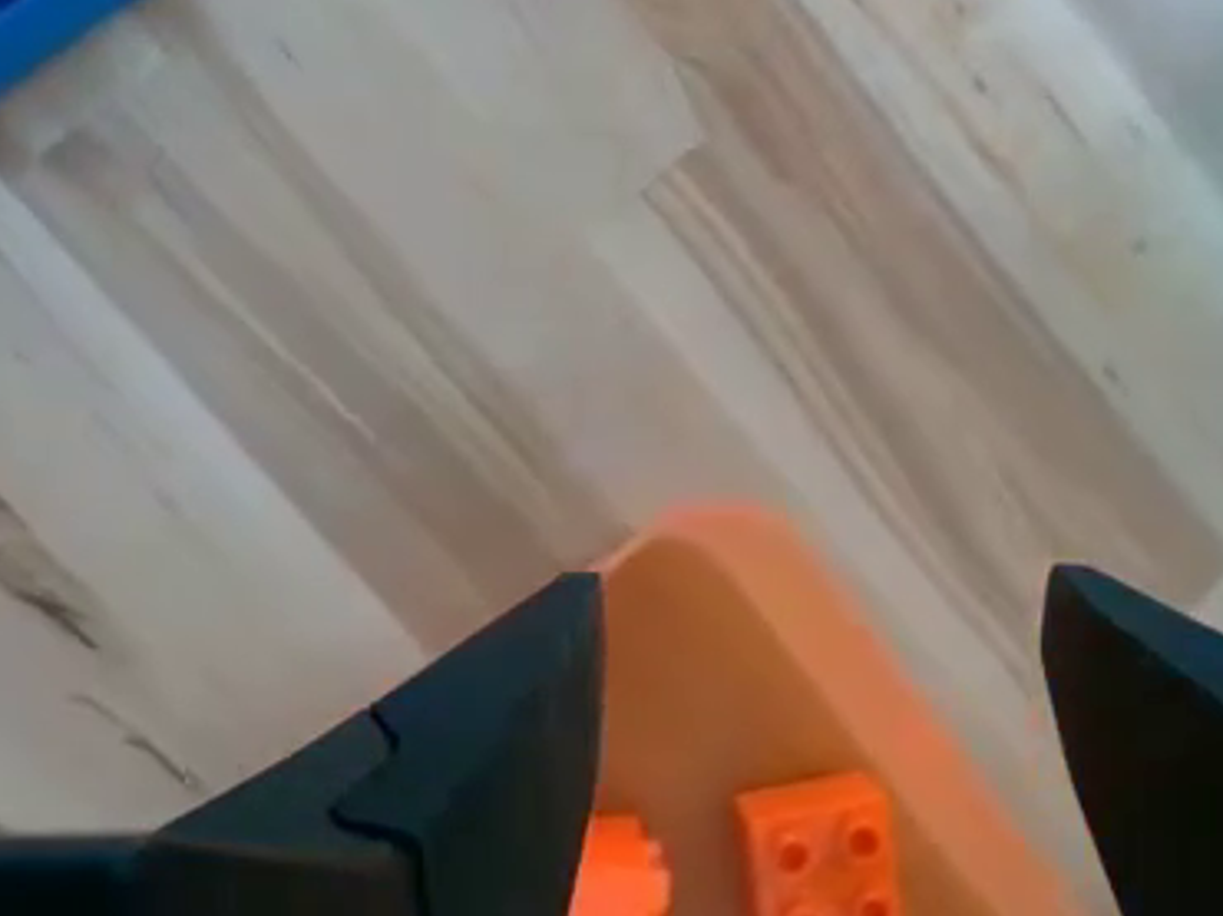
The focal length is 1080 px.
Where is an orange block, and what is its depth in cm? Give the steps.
Pixel: (828, 907)
Endpoints: (758, 915), (898, 894)
Size in the image = sqrt((898 - 758)^2 + (915 - 894)^2) = 142 px
Real size: about 3.2 cm
Depth = focal length * real size / size in the image = 1080 * 3.2 / 142 = 24.3 cm
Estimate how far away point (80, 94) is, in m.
0.231
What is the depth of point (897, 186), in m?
0.263
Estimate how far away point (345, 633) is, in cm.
23.9
